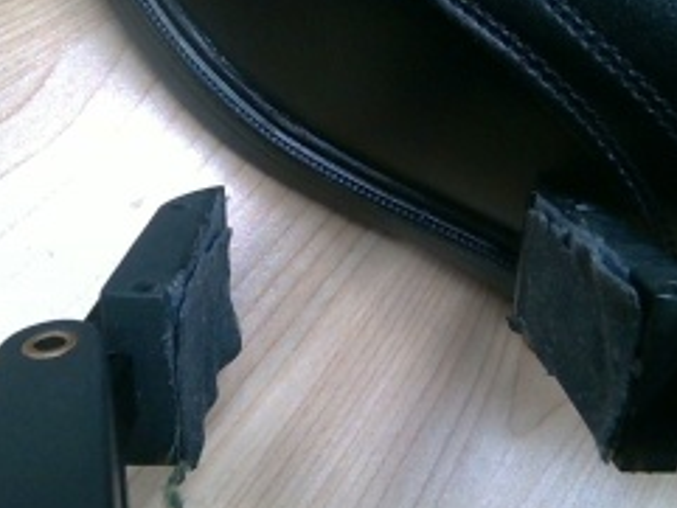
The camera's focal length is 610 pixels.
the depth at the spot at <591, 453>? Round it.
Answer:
14 centimeters
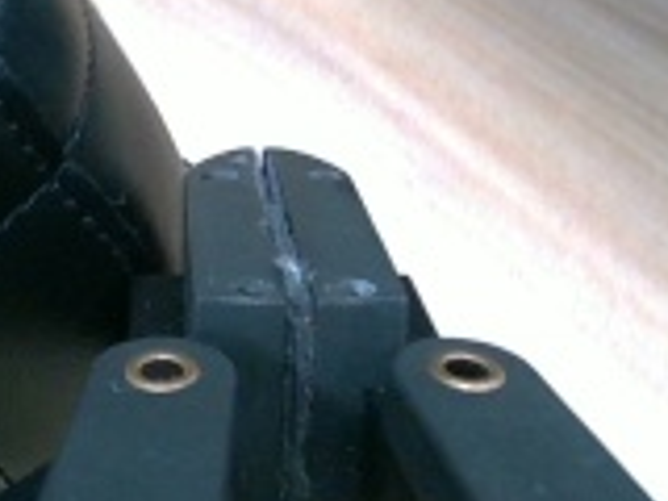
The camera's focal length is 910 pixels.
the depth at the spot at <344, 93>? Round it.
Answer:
19 centimeters
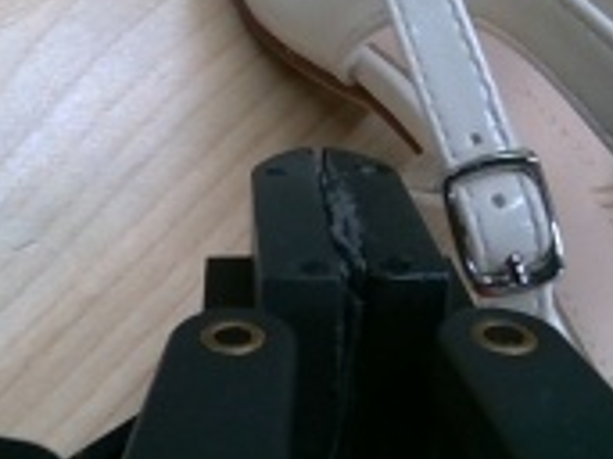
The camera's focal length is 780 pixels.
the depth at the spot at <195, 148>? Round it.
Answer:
16 centimeters
